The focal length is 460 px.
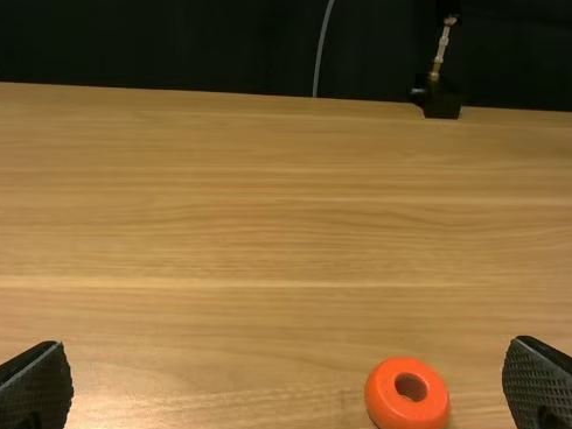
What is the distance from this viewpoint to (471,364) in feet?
0.91

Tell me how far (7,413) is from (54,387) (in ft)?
0.04

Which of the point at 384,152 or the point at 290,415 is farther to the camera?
the point at 384,152

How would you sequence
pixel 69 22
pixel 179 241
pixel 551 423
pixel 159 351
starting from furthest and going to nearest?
pixel 69 22, pixel 179 241, pixel 159 351, pixel 551 423

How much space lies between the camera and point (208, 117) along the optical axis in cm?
52.8

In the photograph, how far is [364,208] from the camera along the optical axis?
1.325 ft

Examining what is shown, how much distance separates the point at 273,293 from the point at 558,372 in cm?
24.7

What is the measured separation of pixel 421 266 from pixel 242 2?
1.526ft

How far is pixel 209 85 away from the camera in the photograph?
0.69 m

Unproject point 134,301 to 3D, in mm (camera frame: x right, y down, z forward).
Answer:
(-96, 55, 291)

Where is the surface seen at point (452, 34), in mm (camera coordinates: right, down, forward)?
(255, -277, 693)

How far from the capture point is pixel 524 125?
1.974 ft

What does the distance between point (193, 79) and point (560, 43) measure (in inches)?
22.56

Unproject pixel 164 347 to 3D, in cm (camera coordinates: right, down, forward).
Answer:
(-7.0, 7.7, 26.4)

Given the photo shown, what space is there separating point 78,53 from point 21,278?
454mm

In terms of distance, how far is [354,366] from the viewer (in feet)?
0.88

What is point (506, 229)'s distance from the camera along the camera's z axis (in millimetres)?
398

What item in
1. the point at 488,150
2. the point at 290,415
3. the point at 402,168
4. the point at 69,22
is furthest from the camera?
the point at 69,22

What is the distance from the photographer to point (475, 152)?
1.702ft

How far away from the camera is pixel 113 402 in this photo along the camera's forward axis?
0.767 feet

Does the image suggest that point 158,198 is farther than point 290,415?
Yes

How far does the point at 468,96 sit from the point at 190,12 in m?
0.46

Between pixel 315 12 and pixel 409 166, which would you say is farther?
pixel 315 12
